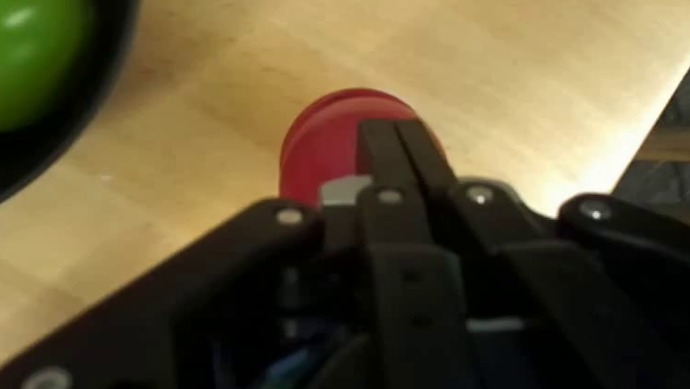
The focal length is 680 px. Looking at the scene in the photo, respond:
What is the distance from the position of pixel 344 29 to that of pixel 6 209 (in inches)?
5.91

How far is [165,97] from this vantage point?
26.1 centimetres

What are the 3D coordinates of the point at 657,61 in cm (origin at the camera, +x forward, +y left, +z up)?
(29.1, -12.9, 5.6)

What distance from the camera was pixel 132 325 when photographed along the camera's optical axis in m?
0.091

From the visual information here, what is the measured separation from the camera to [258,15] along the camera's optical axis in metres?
0.263

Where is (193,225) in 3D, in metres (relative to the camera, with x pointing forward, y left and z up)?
(0.269, 0.061, -0.012)

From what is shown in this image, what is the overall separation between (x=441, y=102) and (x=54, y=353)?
0.710 feet

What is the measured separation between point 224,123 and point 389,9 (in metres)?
0.080

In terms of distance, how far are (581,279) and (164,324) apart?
0.193ft

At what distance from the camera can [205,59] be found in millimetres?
262

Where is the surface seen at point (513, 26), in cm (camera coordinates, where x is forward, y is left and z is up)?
(28.0, -6.8, 6.9)

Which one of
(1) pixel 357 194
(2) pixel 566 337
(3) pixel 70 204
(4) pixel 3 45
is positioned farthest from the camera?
(3) pixel 70 204

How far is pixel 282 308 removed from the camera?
0.404 ft

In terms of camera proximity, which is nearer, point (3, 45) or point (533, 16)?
point (3, 45)

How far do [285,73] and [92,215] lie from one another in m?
0.094

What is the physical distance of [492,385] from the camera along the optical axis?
0.087 metres

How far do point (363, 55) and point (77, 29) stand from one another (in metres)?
0.115

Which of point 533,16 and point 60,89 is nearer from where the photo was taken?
point 60,89

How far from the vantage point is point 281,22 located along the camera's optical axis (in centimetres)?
26.5

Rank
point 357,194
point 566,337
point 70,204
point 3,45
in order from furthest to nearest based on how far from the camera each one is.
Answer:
1. point 70,204
2. point 3,45
3. point 357,194
4. point 566,337

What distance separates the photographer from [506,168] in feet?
0.943

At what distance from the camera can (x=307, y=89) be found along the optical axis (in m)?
0.270

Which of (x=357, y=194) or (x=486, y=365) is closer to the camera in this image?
(x=486, y=365)
